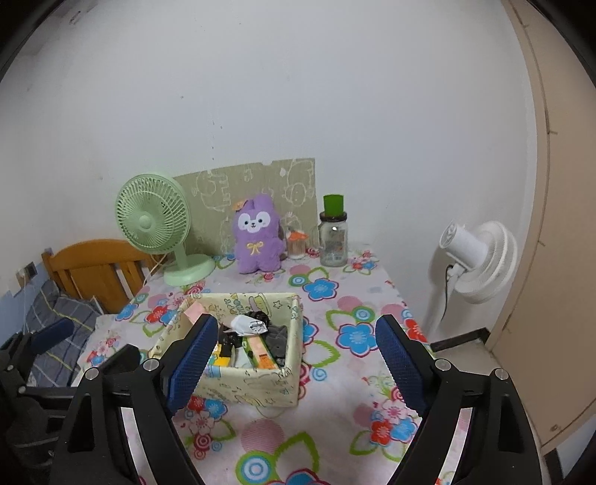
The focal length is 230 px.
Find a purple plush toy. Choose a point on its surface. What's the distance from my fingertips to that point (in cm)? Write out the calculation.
Where the fingertips would meet: at (298, 318), depth ≈ 12.9 cm
Purple plush toy: at (259, 246), depth ≈ 59.7 cm
Ahead = object depth - fingertip depth = 59.7 - 12.9 = 46.8 cm
Right of the fingertips ≈ -9.6 cm
Down from the fingertips ≈ -5.9 cm
Straight-line distance = √(ahead² + right² + down²) = √(46.8² + (-9.6)² + (-5.9)²) = 48.1 cm
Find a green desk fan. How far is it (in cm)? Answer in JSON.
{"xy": [152, 207], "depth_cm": 44.6}
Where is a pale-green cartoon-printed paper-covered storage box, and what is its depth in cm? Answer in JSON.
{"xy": [274, 388], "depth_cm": 24.1}
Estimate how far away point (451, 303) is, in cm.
89.0
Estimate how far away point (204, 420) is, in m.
0.247
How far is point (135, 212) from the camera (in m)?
0.441
